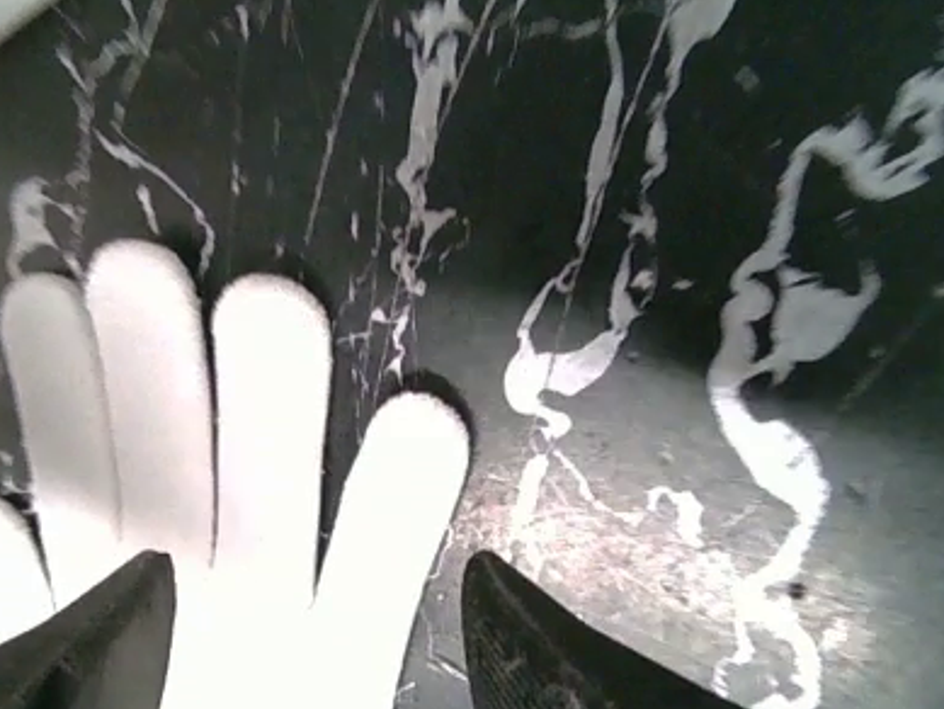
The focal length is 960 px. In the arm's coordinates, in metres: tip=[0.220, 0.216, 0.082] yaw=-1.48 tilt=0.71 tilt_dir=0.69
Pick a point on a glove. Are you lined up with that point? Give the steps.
Glove: at (287, 654)
Where the gripper would land if it went straight down: (452, 460)
Gap right in the image ≈ -0.041 m
Gap up in the image ≈ -0.057 m
Image right, in the arm's axes = (cos(yaw), sin(yaw)) = (cos(-1.48), sin(-1.48)) = (0.091, -0.996)
Image up, in the arm's axes = (-sin(yaw), cos(yaw)) = (0.996, 0.091)
Move = gap right × image right + gap up × image up = -0.041 × (0.091, -0.996) + (-0.057) × (0.996, 0.091) = (-0.061, 0.036) m
Goal = tip + move = (0.220, 0.216) + (-0.061, 0.036) = (0.159, 0.252) m
Length of the move = √((-0.061)² + 0.036²) = 0.071 m
Lined up (within 0.02 m)? 0.071 ≥ 0.02, so no
